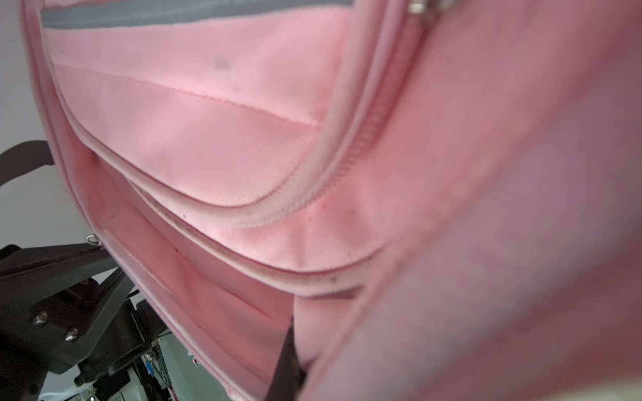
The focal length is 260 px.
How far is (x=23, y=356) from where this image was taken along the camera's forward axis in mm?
155

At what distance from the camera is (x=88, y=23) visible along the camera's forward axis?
0.086 m

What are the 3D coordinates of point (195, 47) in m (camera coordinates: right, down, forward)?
(-0.032, -0.037, 0.063)

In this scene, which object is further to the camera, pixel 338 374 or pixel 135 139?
pixel 135 139

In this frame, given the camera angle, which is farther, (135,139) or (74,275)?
(74,275)

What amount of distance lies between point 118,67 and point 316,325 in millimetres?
104

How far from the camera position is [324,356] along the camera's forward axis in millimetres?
71

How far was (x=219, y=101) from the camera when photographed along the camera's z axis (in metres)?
0.066

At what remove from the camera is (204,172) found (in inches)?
2.97

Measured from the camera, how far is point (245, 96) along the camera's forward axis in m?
0.061

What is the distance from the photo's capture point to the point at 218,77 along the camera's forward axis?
0.203 feet

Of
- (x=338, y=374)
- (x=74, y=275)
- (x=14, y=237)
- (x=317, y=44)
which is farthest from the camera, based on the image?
(x=14, y=237)

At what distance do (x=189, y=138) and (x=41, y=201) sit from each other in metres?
0.720

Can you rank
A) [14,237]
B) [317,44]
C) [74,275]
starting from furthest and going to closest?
1. [14,237]
2. [74,275]
3. [317,44]

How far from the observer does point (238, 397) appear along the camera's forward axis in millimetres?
109

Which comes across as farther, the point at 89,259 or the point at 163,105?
the point at 89,259

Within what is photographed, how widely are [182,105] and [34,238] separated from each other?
733 millimetres

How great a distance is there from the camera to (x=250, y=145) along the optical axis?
0.211 ft

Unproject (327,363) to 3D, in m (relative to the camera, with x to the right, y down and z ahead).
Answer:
(0.002, 0.040, 0.070)

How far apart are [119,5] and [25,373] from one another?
0.206 m

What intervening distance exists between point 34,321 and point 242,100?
193 mm

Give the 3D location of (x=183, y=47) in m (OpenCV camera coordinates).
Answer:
(-0.037, -0.038, 0.065)

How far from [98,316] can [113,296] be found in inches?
0.56
